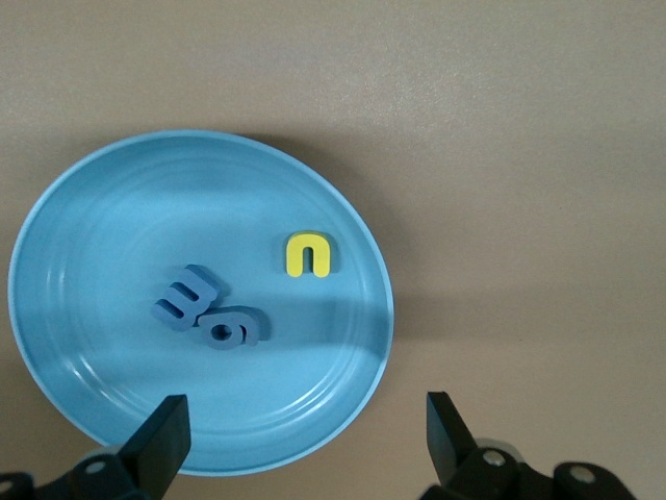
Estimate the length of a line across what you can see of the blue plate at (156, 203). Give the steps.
True span ≈ 19.3 cm
Edges: (18, 236), (384, 364)
Apparent span = √((384 − 18)² + (364 − 236)²) = 388 px
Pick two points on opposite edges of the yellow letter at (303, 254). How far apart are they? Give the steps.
True span ≈ 2.3 cm
Edges: (286, 254), (330, 254)
Apparent span = 330 − 286 = 44 px
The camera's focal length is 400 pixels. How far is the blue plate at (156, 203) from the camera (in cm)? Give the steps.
Depth = focal length × true span / apparent span = 400 × 19.3 / 388 = 19.9 cm
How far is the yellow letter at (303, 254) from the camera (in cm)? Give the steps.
Depth = focal length × true span / apparent span = 400 × 2.3 / 44 = 20.9 cm
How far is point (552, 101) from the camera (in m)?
0.21
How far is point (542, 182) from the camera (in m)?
0.22
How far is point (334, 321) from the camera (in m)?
0.23
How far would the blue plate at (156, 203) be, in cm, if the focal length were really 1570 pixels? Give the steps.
Depth = focal length × true span / apparent span = 1570 × 19.3 / 388 = 78.1 cm
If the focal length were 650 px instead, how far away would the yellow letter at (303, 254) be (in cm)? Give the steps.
Depth = focal length × true span / apparent span = 650 × 2.3 / 44 = 34.0 cm
